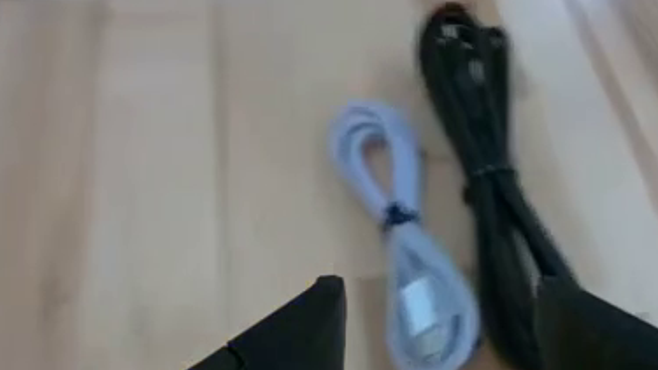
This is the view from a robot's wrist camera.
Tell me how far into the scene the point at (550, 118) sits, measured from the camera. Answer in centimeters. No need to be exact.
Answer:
24 centimeters
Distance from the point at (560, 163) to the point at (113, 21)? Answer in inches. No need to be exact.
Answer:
8 inches
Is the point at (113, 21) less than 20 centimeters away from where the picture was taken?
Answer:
No
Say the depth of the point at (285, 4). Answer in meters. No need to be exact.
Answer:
0.27 meters
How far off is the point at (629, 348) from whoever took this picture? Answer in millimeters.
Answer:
70 millimeters
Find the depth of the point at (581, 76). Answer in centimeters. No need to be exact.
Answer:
25 centimeters
